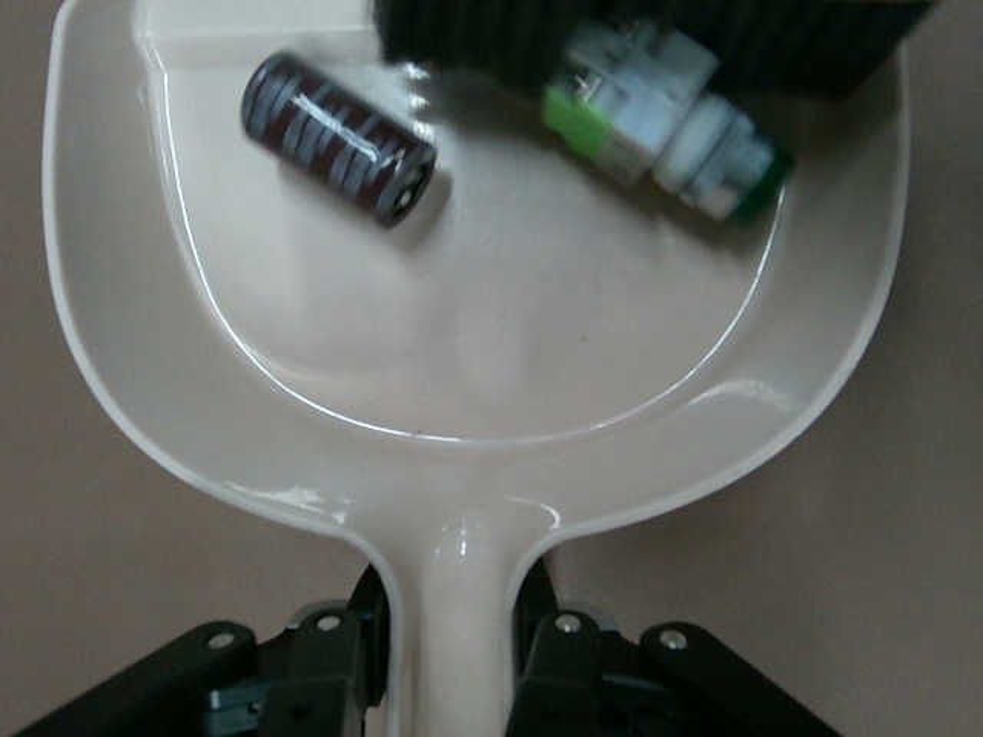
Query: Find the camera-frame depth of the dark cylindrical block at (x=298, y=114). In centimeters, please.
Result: 17.5cm.
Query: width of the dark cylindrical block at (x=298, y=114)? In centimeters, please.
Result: 2.7cm.
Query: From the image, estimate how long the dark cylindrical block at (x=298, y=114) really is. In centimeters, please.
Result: 6.0cm.
